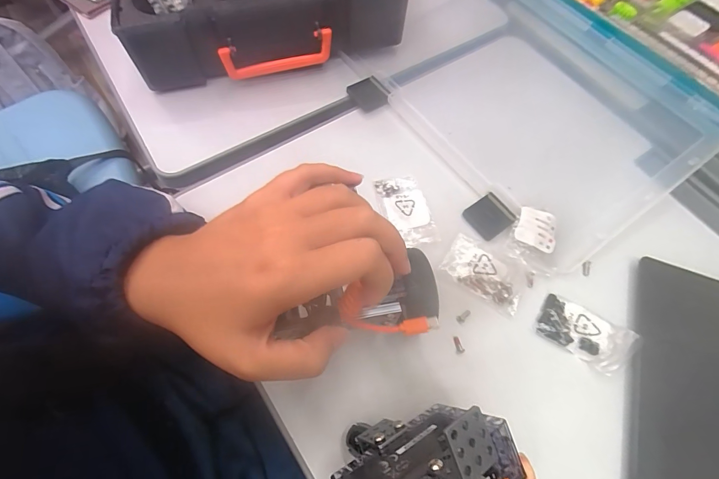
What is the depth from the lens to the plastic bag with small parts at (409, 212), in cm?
34.6
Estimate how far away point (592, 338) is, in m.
0.29
